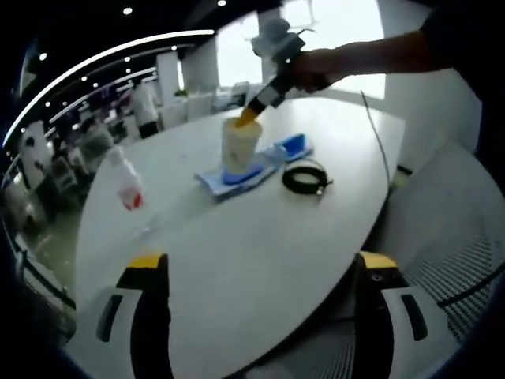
To bring the paper cup at (239, 140) to the bottle at (130, 189), should the robot move it toward the left or the right side of the image?
left
Is the 8 centimetres finger gap wide enough to fit the paper cup at (239, 140)?
yes
